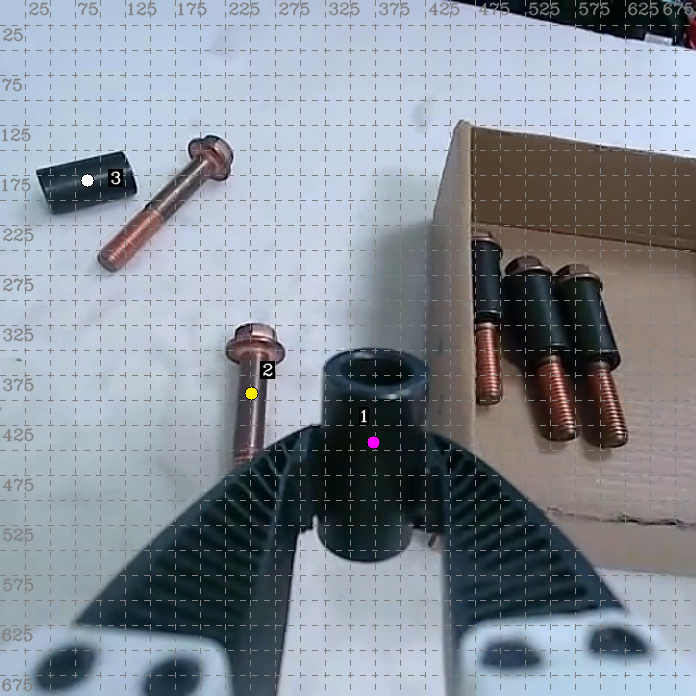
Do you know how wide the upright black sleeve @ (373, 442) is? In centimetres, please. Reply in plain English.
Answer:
Around 2.1 cm across.
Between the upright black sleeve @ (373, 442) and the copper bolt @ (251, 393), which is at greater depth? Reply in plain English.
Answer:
The copper bolt is farther.
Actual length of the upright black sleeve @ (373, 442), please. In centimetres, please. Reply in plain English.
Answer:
I'd say 4.3 cm.
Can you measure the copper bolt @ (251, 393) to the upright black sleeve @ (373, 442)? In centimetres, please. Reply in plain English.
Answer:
It's about 13.2 cm.
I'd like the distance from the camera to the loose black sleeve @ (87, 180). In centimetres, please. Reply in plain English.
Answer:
The camera is 28.5 cm from the loose black sleeve @ (87, 180).
